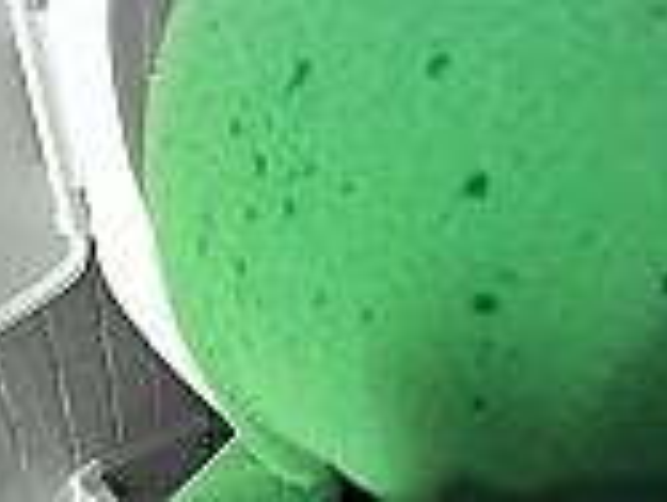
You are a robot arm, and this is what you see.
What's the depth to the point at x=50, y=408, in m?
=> 0.758 metres
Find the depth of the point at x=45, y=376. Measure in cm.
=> 73.2 centimetres
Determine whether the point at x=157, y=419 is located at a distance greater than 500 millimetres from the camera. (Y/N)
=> Y
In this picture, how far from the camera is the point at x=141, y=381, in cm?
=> 88.1 centimetres
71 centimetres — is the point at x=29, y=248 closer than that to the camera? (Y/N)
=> Y
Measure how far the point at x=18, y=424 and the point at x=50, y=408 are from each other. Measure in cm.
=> 4.9 centimetres
